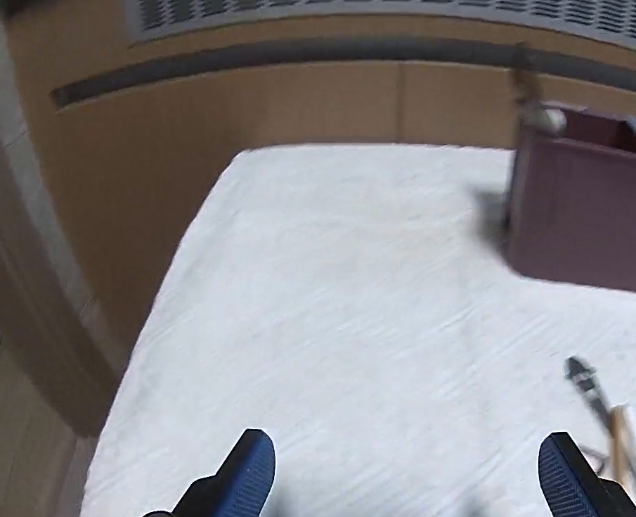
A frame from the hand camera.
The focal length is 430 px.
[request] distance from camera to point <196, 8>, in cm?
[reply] 39.9 cm
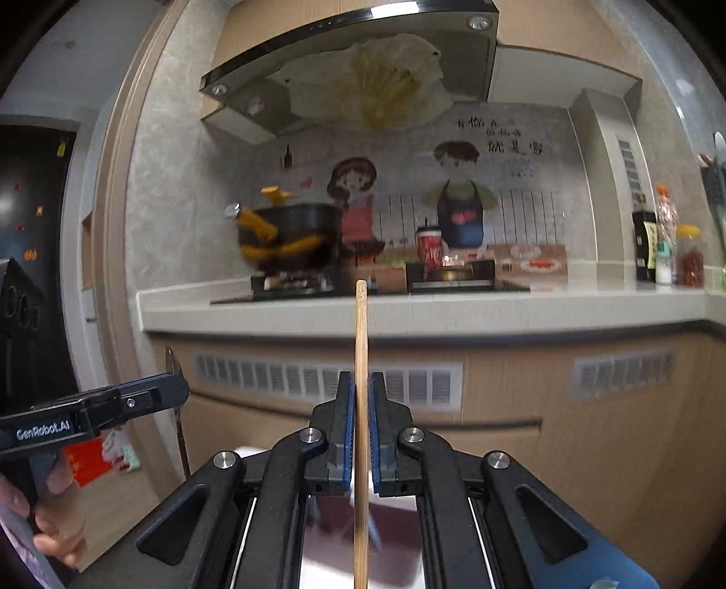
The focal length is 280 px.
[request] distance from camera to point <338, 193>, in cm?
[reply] 100.1 cm
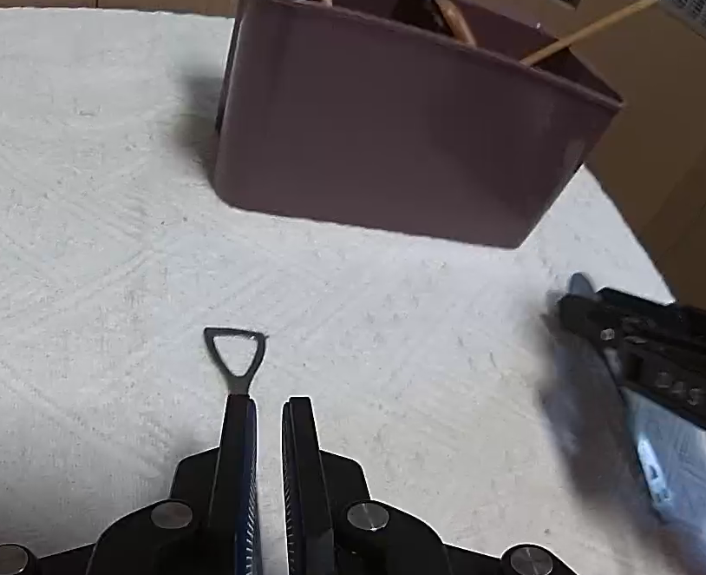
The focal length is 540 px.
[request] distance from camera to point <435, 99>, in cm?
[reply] 20.8 cm
